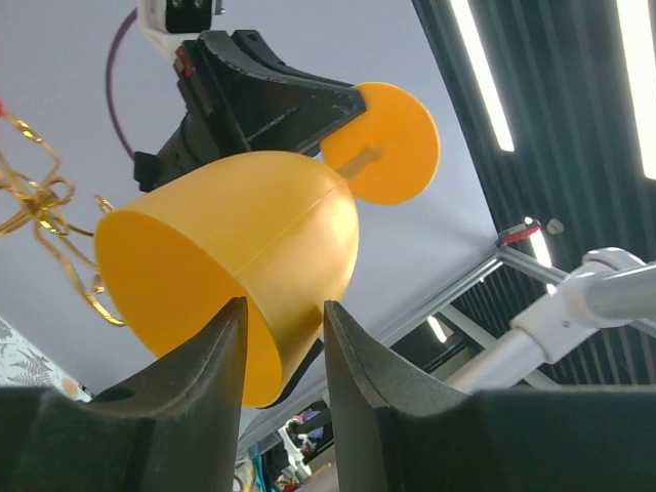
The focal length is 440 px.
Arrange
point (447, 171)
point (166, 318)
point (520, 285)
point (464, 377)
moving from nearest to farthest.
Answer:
point (166, 318), point (464, 377), point (447, 171), point (520, 285)

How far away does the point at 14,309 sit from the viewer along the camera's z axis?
29.65 inches

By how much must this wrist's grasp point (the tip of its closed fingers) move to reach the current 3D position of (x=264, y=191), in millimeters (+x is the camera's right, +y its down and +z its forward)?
(-10, -41, 14)

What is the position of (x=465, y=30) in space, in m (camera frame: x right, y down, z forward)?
(0.778, -1.227, 2.571)

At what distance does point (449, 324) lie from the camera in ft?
19.18

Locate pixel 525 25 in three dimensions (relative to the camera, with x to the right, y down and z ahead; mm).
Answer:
(990, -1114, 2299)

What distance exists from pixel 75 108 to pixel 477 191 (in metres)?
0.87

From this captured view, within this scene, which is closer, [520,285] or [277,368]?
[277,368]

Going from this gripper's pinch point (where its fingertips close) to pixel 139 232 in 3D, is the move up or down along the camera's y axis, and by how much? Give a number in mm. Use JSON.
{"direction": "up", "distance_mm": 26}

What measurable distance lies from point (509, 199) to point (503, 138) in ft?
1.98

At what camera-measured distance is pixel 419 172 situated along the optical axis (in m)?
0.27

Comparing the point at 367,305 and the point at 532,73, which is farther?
the point at 532,73

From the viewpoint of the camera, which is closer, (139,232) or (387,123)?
(139,232)

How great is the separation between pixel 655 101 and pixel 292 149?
7.320 feet

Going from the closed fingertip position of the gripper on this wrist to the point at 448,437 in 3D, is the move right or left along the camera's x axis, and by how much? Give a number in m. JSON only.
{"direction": "right", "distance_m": 0.026}

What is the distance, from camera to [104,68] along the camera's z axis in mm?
717

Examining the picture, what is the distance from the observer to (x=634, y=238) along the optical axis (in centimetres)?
258.8

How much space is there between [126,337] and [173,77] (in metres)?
0.53

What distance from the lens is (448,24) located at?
8.965 ft

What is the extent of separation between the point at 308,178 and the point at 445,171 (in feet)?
2.94

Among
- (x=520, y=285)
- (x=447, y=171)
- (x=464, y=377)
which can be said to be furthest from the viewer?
(x=520, y=285)

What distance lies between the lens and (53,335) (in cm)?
81.3

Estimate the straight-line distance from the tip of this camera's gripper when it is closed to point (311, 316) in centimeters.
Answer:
1.0

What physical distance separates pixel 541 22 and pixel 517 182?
4.071 feet

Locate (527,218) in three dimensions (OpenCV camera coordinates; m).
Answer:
(1.475, -0.200, 3.394)

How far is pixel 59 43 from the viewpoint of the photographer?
2.236ft

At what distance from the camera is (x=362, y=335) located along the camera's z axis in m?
0.11
